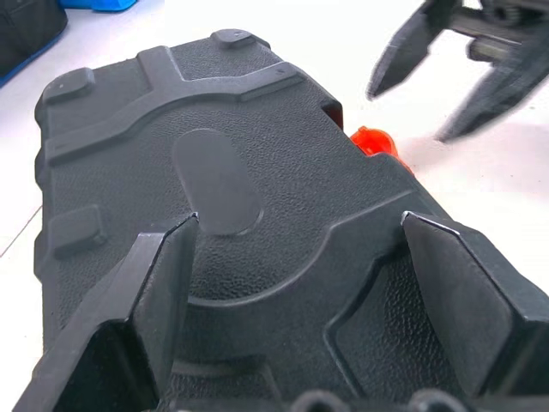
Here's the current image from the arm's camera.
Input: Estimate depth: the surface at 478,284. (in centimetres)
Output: approx. 6.8cm
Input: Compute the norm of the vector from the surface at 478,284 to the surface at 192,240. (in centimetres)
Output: approx. 7.3cm
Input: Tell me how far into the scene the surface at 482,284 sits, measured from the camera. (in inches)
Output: approx. 2.6in
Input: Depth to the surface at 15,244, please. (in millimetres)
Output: approx. 187mm
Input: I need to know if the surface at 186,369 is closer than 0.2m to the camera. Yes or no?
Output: yes
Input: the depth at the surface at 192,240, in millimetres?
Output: approx. 99mm
